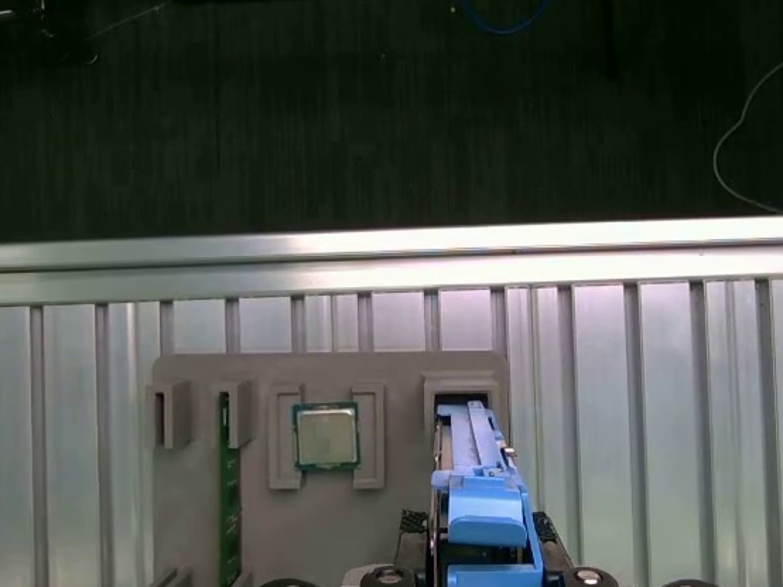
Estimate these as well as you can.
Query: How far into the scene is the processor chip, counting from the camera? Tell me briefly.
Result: The z-distance from the camera to the processor chip is 311 millimetres.
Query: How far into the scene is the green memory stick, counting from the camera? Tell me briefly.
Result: The z-distance from the camera to the green memory stick is 306 millimetres.
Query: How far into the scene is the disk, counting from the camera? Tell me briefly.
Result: The z-distance from the camera to the disk is 125 millimetres.
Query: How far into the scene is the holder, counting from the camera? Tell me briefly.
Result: The z-distance from the camera to the holder is 323 millimetres.
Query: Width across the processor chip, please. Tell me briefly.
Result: The real-world width of the processor chip is close to 37 millimetres.
